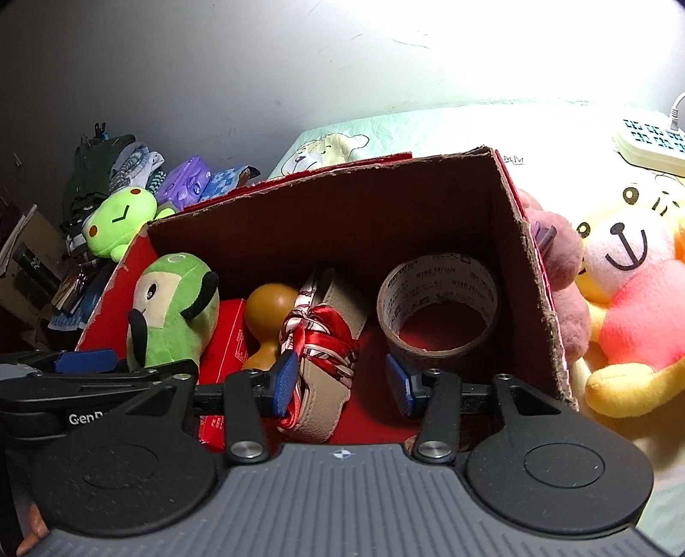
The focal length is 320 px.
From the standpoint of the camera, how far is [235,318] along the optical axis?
0.254m

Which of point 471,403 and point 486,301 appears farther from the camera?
point 486,301

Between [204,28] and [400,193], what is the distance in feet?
1.924

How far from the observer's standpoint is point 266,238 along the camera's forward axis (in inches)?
9.53

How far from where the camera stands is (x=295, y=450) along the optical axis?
0.057 m

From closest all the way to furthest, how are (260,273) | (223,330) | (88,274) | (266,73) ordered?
1. (223,330)
2. (260,273)
3. (266,73)
4. (88,274)

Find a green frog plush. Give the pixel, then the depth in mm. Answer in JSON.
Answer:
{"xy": [116, 218], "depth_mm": 390}

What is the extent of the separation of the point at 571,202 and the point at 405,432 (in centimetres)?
28.9

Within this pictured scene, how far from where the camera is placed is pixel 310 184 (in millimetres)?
200

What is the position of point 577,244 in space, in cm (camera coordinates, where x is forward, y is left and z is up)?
(13.0, -11.9, 1.8)

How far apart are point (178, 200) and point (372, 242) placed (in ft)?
1.472

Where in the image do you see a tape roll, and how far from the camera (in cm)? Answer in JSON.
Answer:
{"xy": [437, 300], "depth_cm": 25.3}

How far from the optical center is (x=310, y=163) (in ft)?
1.580

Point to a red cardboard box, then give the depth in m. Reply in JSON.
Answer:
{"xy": [535, 274], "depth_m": 0.104}

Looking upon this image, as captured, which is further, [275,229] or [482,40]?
[482,40]

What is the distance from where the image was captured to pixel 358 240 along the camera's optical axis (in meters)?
0.233

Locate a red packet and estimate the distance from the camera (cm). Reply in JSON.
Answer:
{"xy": [227, 342], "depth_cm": 24.0}

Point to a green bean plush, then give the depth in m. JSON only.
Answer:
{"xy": [171, 308], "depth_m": 0.198}

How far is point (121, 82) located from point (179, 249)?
685mm

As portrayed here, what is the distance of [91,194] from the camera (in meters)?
0.488

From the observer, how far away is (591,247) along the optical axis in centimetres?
18.1

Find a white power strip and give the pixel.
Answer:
(651,141)

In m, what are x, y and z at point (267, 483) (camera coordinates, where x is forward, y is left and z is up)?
(0.047, 0.014, -0.036)
